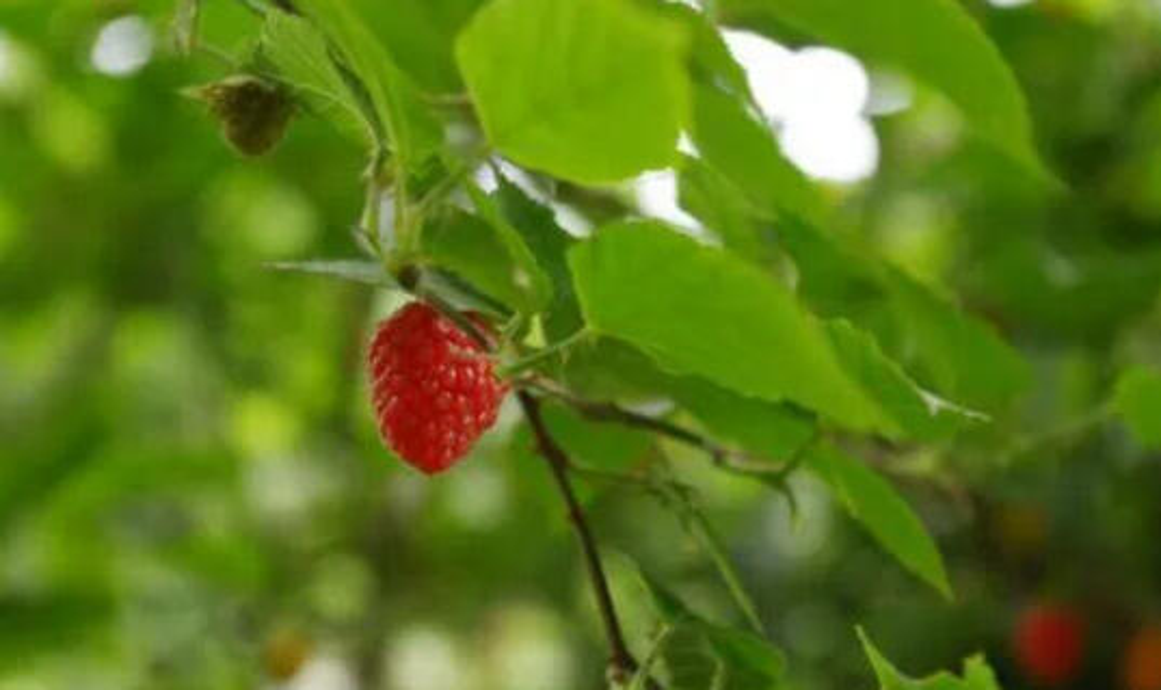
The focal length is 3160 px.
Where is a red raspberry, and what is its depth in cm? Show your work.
Location: (431, 388)
Endpoints: (409, 306), (450, 466)
Size in the image = sqrt((450 - 409)**2 + (466 - 306)**2) = 165 px
Actual size ~ 2.2 cm
Distance = focal length * actual size / size in the image = 3160 * 2.2 / 165 = 42.1 cm
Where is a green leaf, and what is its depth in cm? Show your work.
Location: (742, 332)
Endpoints: (574, 249), (950, 427)
Size in the image = sqrt((950 - 574)**2 + (427 - 249)**2) = 416 px
Actual size ~ 4.8 cm
Distance = focal length * actual size / size in the image = 3160 * 4.8 / 416 = 36.5 cm
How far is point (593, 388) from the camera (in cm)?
45.7
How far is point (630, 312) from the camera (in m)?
0.378
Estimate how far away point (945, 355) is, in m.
0.495
